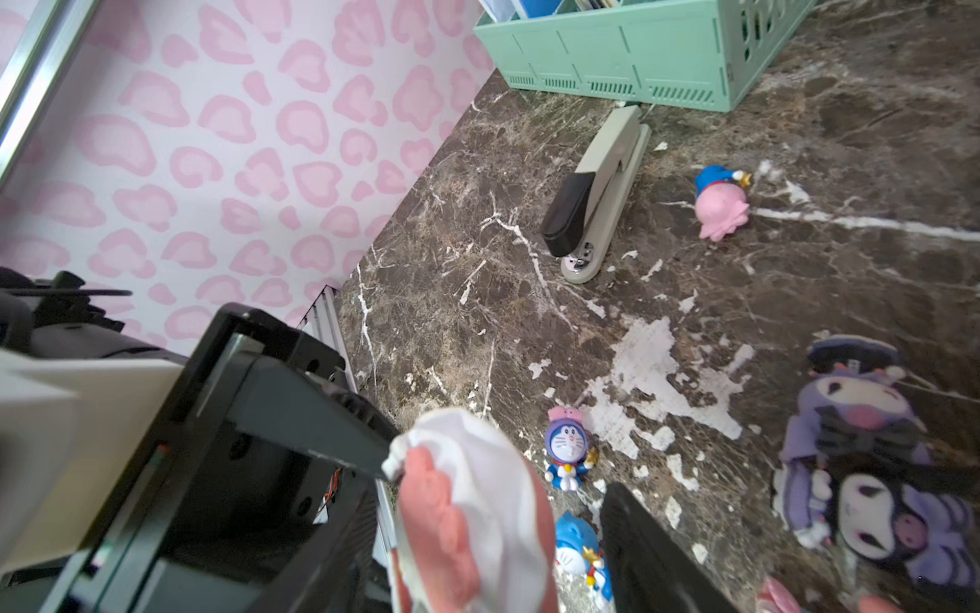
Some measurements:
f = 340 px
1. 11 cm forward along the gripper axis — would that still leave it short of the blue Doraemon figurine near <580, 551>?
no
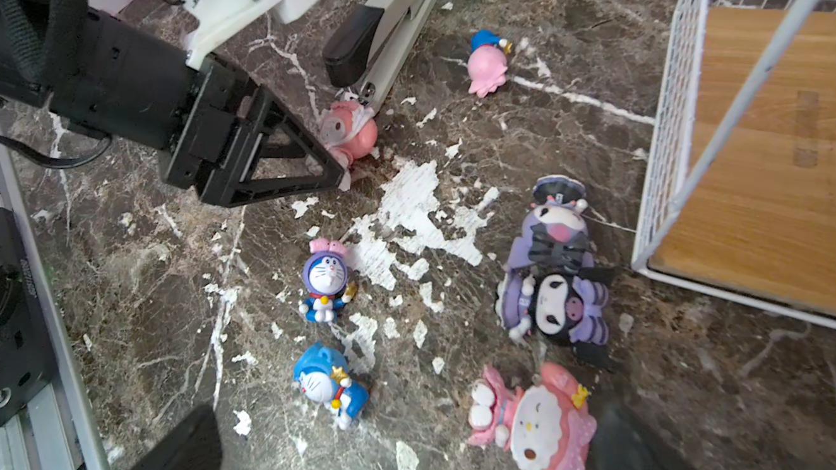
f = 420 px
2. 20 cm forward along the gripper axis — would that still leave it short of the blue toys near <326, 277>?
no
